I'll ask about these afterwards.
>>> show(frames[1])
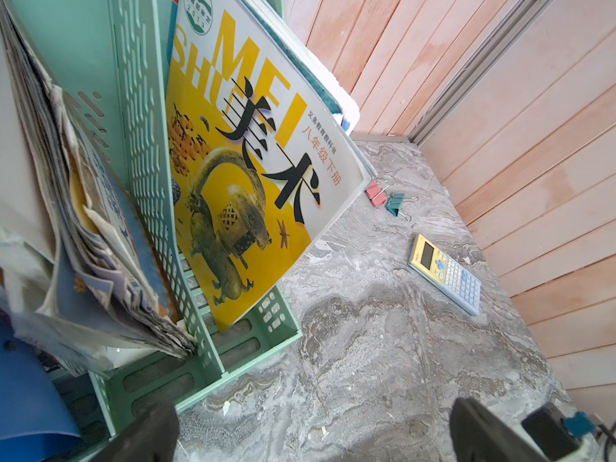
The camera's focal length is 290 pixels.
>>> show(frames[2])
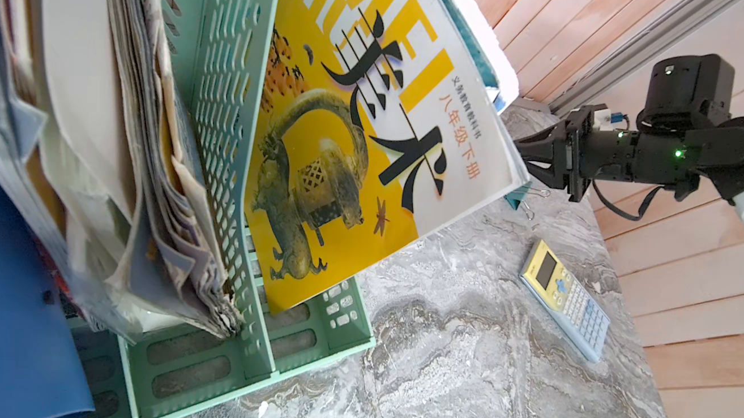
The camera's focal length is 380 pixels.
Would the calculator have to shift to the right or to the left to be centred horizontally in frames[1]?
left
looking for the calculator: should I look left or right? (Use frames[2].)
right
